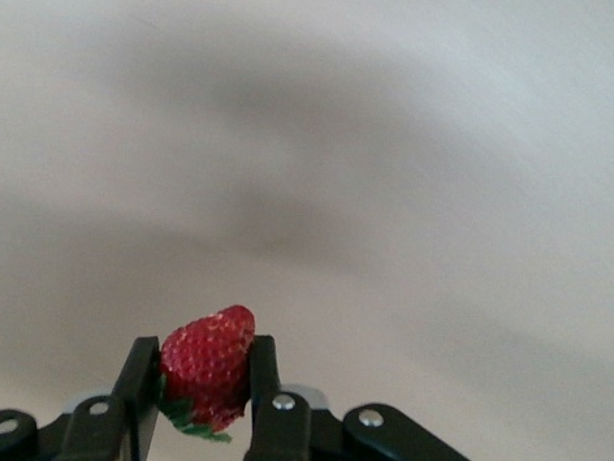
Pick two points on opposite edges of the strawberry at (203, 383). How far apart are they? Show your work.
Actual size ≈ 3.4 cm
Opposite edges: (199, 436), (210, 315)
Apparent size = √((210 - 199)² + (436 - 315)²) = 121 px
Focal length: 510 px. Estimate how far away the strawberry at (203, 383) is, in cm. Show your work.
Depth = focal length × actual size / apparent size = 510 × 3.4 / 121 = 14.3 cm
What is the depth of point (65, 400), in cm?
32.7
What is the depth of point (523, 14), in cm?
21.4
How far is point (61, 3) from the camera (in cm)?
27.2
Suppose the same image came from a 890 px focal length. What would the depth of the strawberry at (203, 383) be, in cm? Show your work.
Depth = focal length × actual size / apparent size = 890 × 3.4 / 121 = 25.0 cm
